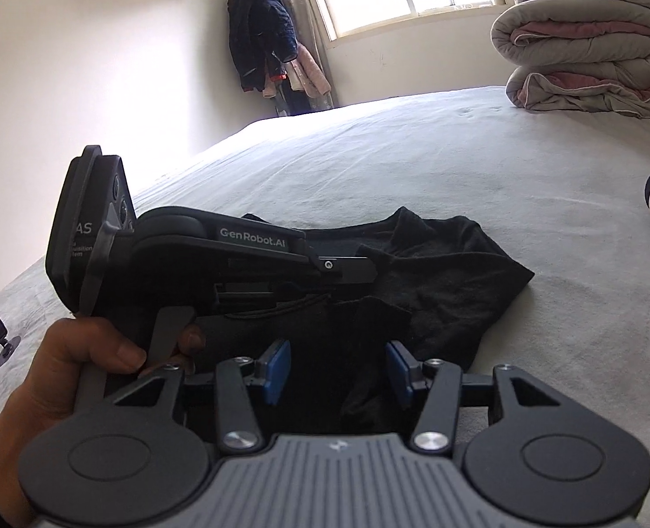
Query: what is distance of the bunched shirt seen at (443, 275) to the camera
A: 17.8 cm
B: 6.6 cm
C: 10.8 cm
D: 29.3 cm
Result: A
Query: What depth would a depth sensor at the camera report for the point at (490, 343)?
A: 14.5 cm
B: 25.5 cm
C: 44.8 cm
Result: A
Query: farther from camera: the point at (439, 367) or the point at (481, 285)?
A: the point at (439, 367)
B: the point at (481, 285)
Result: B
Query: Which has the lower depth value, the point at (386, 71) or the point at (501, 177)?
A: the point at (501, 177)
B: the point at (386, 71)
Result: A
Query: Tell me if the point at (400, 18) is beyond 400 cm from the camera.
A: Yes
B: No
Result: B
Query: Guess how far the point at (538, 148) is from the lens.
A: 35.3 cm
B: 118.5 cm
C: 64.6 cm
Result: A
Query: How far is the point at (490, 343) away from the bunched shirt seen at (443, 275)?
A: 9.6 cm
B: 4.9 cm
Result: B
